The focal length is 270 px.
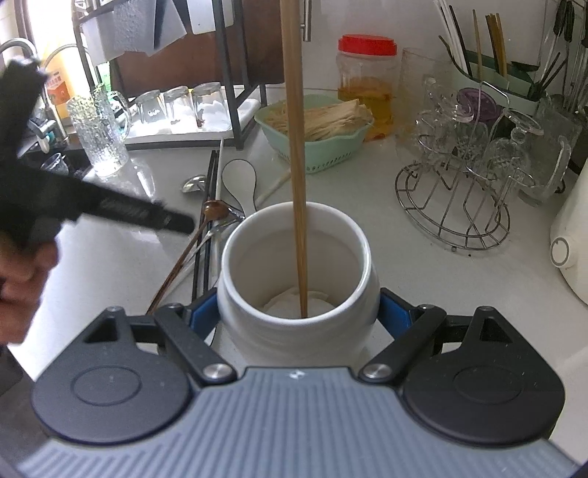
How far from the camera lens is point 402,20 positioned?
1.124ft

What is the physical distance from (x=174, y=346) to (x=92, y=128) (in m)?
0.468

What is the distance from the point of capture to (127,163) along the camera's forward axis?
0.428 meters

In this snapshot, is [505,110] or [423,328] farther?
[505,110]

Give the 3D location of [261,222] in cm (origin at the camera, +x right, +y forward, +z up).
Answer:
(-1.8, 13.0, 0.2)

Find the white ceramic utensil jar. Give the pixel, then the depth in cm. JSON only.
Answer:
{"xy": [269, 338], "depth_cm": 9.4}

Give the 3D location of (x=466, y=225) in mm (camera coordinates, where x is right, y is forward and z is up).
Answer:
(209, 293, 1)

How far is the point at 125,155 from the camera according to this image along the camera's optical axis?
430mm

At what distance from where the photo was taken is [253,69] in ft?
1.313

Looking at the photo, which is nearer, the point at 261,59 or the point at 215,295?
the point at 215,295

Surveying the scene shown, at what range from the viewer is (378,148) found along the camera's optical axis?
412 mm

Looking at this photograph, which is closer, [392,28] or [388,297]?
[388,297]

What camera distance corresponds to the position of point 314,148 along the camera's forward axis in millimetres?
316

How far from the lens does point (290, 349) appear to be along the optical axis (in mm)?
95

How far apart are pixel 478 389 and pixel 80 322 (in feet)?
1.126

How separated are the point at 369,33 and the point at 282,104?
0.212 meters

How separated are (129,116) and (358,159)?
0.439 metres

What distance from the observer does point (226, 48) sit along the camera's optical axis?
0.304m
